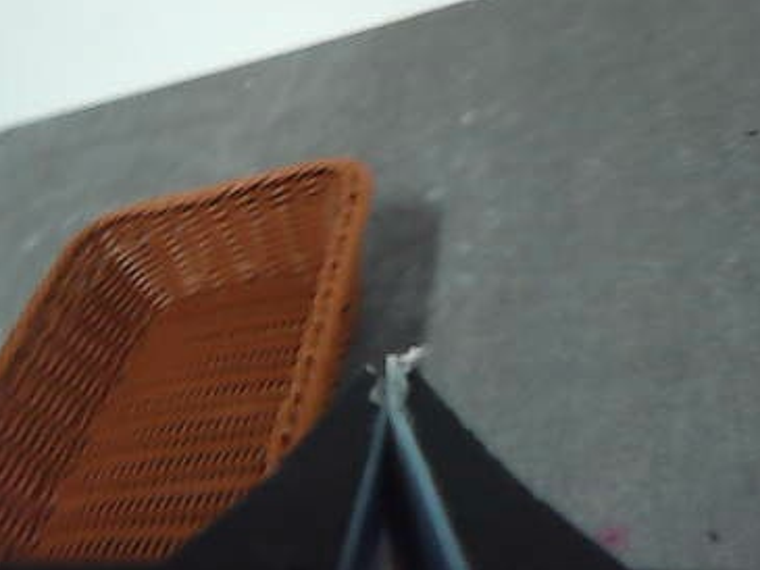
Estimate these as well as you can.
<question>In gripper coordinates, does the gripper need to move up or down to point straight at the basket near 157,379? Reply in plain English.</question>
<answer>For pointing at the basket near 157,379, the required vertical shift in the tool frame is down.</answer>
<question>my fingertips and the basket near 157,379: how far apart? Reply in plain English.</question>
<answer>The distance from the fingertips to the basket near 157,379 is 0.397 m.</answer>
